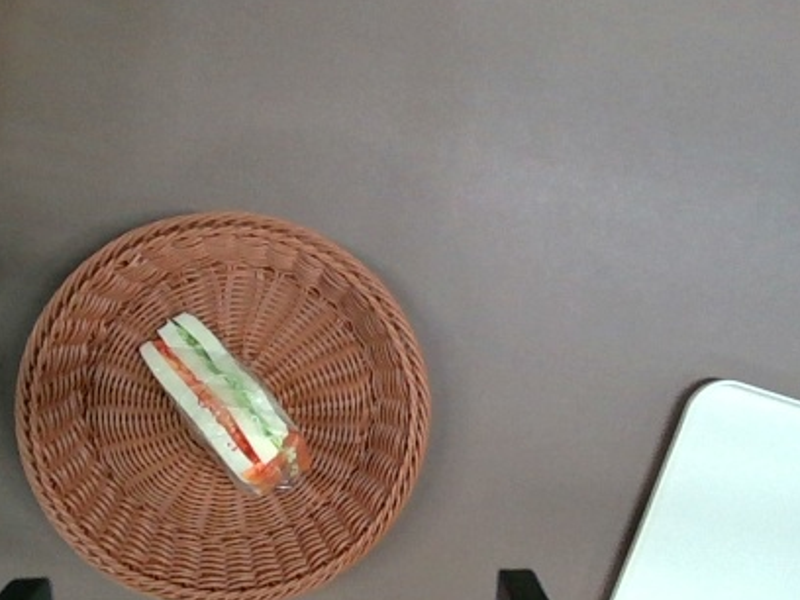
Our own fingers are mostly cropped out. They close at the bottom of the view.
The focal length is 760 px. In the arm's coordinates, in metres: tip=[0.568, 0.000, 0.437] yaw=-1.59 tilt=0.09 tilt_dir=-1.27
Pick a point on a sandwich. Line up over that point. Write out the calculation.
Sandwich: pixel (226, 402)
Spot straight below the gripper: (309, 323)
Error right in the image ≈ -0.056 m
Error up in the image ≈ -0.042 m
Image right, in the arm's axes = (cos(yaw), sin(yaw)) = (cos(-1.59), sin(-1.59)) = (-0.019, -1.000)
Image up, in the arm's axes = (-sin(yaw), cos(yaw)) = (1.000, -0.019)
Move = error right × image right + error up × image up = -0.056 × (-0.019, -1.000) + (-0.042) × (1.000, -0.019) = (-0.041, 0.057) m
Goal = tip + move = (0.568, 0.000) + (-0.041, 0.057) = (0.527, 0.057) m
Distance to move = √((-0.041)² + 0.057²) = 0.070 m
Lined up already (within 0.02 m)? 0.070 ≥ 0.02, so no
